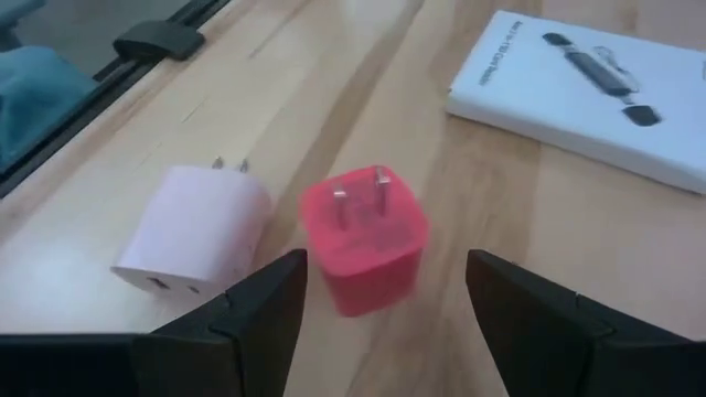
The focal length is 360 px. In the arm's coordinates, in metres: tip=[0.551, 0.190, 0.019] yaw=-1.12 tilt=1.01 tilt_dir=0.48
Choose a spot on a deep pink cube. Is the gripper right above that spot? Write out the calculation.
Deep pink cube: pixel (364, 236)
Spot straight below the gripper: (388, 261)
Offset right in the image ≈ -0.007 m
Offset up in the image ≈ 0.004 m
Image right, in the arm's axes = (cos(yaw), sin(yaw)) = (cos(-1.12), sin(-1.12)) = (0.436, -0.900)
Image up, in the arm's axes = (-sin(yaw), cos(yaw)) = (0.900, 0.436)
Move = offset right × image right + offset up × image up = -0.007 × (0.436, -0.900) + 0.004 × (0.900, 0.436) = (0.001, 0.008) m
Target = tip + move = (0.551, 0.190) + (0.001, 0.008) = (0.552, 0.198) m
Length of the move = √(0.001² + 0.008²) = 0.008 m
Lined up (within 0.02 m)? 0.008 < 0.02, so yes
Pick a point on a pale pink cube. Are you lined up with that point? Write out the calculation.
Pale pink cube: pixel (198, 231)
Spot straight below the gripper: (388, 261)
Offset right in the image ≈ -0.062 m
Offset up in the image ≈ 0.014 m
Image right, in the arm's axes = (cos(yaw), sin(yaw)) = (cos(-1.12), sin(-1.12)) = (0.436, -0.900)
Image up, in the arm's axes = (-sin(yaw), cos(yaw)) = (0.900, 0.436)
Move = offset right × image right + offset up × image up = -0.062 × (0.436, -0.900) + 0.014 × (0.900, 0.436) = (-0.014, 0.062) m
Target = tip + move = (0.551, 0.190) + (-0.014, 0.062) = (0.537, 0.252) m
Length of the move = √((-0.014)² + 0.062²) = 0.064 m
Lined up (within 0.02 m)? 0.064 ≥ 0.02, so no
